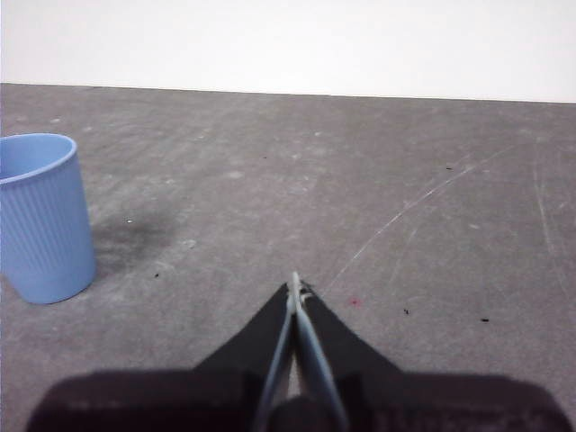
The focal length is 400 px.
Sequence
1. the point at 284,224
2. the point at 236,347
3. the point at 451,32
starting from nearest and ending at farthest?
the point at 236,347, the point at 284,224, the point at 451,32

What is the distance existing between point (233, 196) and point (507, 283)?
0.881ft

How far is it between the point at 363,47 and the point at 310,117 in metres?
0.167

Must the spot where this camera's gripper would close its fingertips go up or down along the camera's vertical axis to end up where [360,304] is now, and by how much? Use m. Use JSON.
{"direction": "down", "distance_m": 0.040}

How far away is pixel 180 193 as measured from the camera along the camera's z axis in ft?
1.443

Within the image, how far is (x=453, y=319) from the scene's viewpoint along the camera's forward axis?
282 millimetres

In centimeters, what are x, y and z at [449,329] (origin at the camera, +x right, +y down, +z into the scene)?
(10.4, 7.8, 27.4)

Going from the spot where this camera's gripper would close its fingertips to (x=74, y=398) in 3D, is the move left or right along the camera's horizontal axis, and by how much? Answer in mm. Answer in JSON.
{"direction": "left", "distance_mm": 28}

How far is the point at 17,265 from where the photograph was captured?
275 mm

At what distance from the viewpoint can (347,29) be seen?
681mm

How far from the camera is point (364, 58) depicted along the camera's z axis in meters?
0.700

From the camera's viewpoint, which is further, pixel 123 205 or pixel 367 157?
pixel 367 157

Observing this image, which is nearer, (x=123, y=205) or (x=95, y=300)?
(x=95, y=300)

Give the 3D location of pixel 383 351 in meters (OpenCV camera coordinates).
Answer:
(0.057, 0.088, 0.261)

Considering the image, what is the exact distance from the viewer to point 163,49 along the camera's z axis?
2.478 ft

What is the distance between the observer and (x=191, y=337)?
0.896 ft

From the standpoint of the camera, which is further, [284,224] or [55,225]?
[284,224]

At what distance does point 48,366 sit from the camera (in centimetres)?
25.5

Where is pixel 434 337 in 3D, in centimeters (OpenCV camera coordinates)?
(9.2, 8.1, 27.0)

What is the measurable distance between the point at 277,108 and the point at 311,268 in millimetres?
420

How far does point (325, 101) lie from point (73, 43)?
1.637 feet

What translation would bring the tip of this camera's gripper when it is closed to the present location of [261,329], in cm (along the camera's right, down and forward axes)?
(-0.8, 0.1, -3.8)

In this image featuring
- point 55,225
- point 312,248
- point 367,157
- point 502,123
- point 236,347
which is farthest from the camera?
point 502,123

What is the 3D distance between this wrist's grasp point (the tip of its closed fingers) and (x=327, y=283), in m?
0.186

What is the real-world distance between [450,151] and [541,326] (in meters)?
0.290

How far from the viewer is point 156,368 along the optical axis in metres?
0.254

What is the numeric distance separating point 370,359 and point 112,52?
0.851 m
